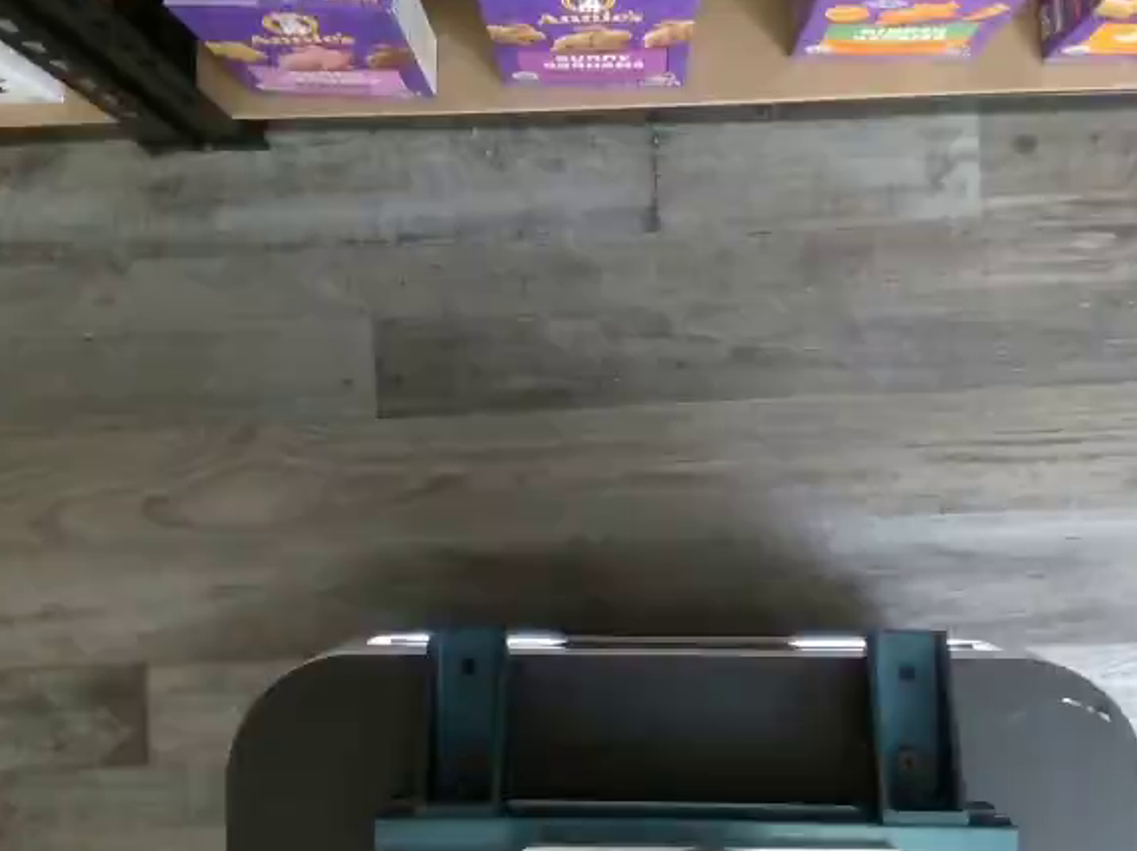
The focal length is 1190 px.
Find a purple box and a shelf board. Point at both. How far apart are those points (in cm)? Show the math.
Purple box: at (931, 16), depth ≈ 82.1 cm
Shelf board: at (743, 64), depth ≈ 91.8 cm
Gap in the image plane ≈ 11.7 cm
Depth gap = 91.8 - 82.1 = 9.7 cm
Distance = √(gap in the image plane² + depth gap²) = √(11.7² + 9.7²) = 15.2 cm
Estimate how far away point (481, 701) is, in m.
0.635
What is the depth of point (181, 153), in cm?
99.9
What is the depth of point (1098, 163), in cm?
98.2
